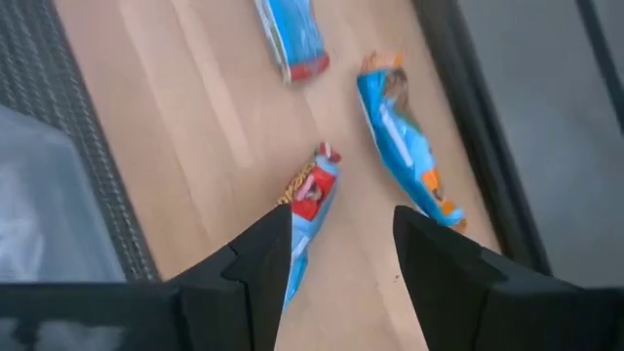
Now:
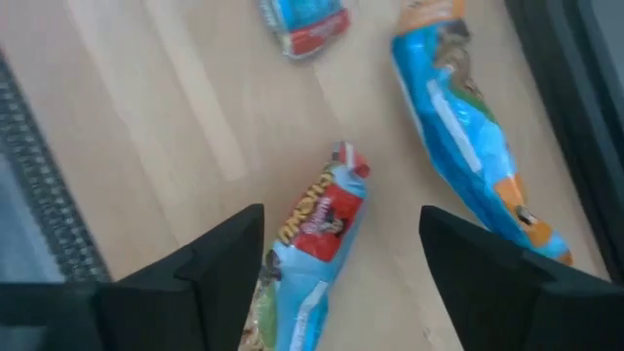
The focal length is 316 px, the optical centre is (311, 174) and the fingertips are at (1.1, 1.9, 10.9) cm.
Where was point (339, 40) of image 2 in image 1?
[322, 75]
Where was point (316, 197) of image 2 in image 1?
[304, 176]
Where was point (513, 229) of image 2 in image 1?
[432, 205]
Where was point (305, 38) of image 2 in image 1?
[300, 73]
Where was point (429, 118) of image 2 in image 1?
[380, 130]
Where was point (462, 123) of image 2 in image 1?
[401, 134]
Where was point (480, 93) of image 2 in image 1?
[412, 114]
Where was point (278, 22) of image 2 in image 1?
[283, 61]
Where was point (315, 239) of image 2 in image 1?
[303, 205]
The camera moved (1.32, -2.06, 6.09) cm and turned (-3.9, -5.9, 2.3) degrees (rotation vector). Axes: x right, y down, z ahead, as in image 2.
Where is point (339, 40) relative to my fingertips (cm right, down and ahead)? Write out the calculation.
Same point in image 1: (322, 75)
Lens distortion: small
Without the rotation = (322, 75) rotated by (3.9, 5.9, -2.3) degrees = (351, 49)
Parallax in x = 351 - 339 = 12 px
Pixels from centre = 351 - 311 = 40 px
Depth = (focal length * move right - pixels from centre * move ahead) / parallax = (316 * 1.32 - 40 * 6.09) / 12 = (417.12 - 243.6) / 12 = 173.52 / 12 = 14.5 cm
Right of the camera = (x - centre x) * depth / focal length = (339 - 311) * 14.5 / 316 = 1.3 cm
Down from the camera = (y - centre y) * depth / focal length = (40 - 174) * 14.5 / 316 = -6.1 cm
Offset = (right, down, depth) - fingertips = (1.3, -6.1, 14.5) - (1.1, 1.9, 10.9) = (0.2, -8.0, 3.6) cm
If I closed now, would that point be between the fingertips? no
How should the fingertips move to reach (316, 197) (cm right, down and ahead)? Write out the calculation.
Same point in image 1: (304, 176)
Lens distortion: small
Without the rotation = (304, 176) rotated by (3.9, 5.9, -2.3) degrees = (336, 154)
Parallax in y = 154 - 197 = -43 px
Pixels from centre = 154 - 174 = -20 px
Depth = (focal length * move down - pixels from centre * move ahead) / parallax = (316 * (-2.06) - (-20) * 6.09) / (-43) = (-650.96 - (-121.8)) / (-43) = -529.16 / (-43) = 12.3 cm
Right of the camera = (x - centre x) * depth / focal length = (316 - 311) * 12.3 / 316 = 0.2 cm
Down from the camera = (y - centre y) * depth / focal length = (197 - 174) * 12.3 / 316 = 0.9 cm
Offset = (right, down, depth) - fingertips = (0.2, 0.9, 12.3) - (1.1, 1.9, 10.9) = (-0.9, -1.0, 1.4) cm
If I closed now, would that point be between the fingertips? no
